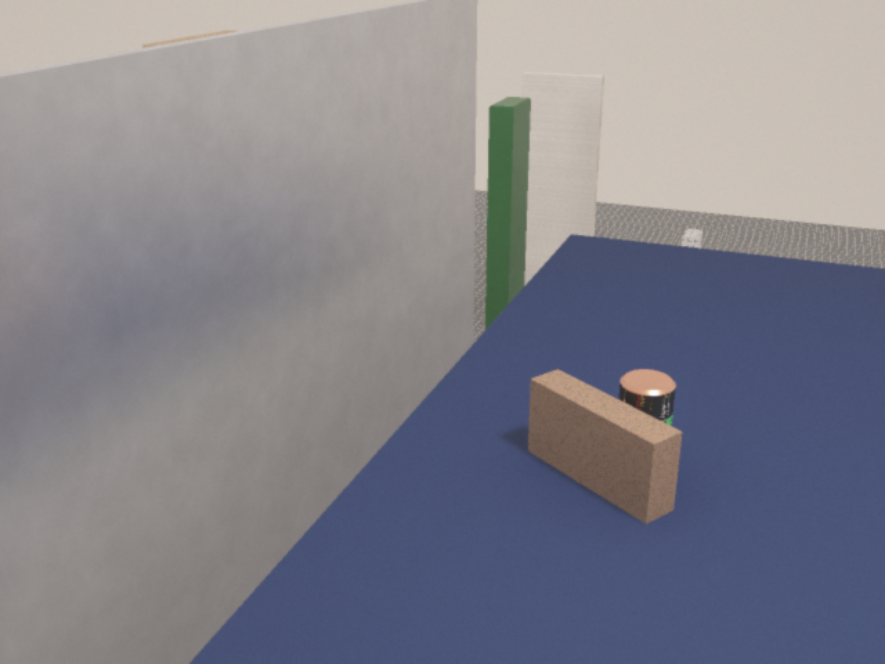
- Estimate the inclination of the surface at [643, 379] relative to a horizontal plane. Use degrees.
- 0 degrees
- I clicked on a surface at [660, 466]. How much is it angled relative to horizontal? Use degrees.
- 90 degrees
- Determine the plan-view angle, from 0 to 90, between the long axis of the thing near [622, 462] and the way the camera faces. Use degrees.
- 36 degrees
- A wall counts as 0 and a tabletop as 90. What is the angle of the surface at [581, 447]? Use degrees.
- 0 degrees
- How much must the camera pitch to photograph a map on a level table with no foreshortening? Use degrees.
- 67 degrees
